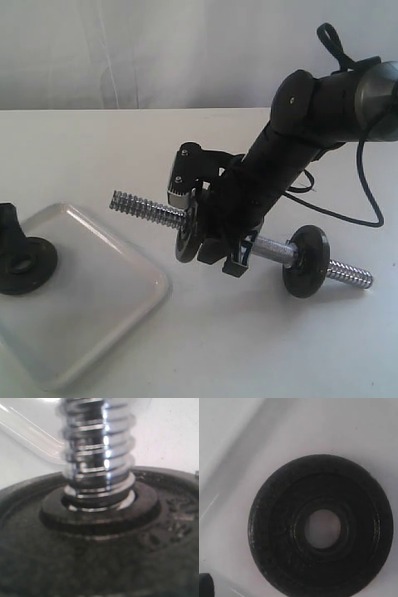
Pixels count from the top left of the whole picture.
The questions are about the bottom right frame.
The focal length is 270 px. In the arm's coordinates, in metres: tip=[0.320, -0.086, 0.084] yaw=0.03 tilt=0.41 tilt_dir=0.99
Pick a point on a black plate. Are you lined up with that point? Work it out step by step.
Black plate: at (321, 527)
Spot straight below the gripper: (297, 568)
Error right in the image ≈ 0.017 m
Error up in the image ≈ 0.025 m
Image right, in the arm's axes = (cos(yaw), sin(yaw)) = (cos(0.03), sin(0.03)) = (1.000, 0.030)
Image up, in the arm's axes = (-sin(yaw), cos(yaw)) = (-0.030, 1.000)
Move = error right × image right + error up × image up = 0.017 × (1.000, 0.030) + 0.025 × (-0.030, 1.000) = (0.016, 0.026) m
New position = tip + move = (0.320, -0.086) + (0.016, 0.026) = (0.336, -0.060) m
Length of the move = √(0.016² + 0.026²) = 0.031 m
Lined up (within 0.02 m)? 0.031 ≥ 0.02, so no
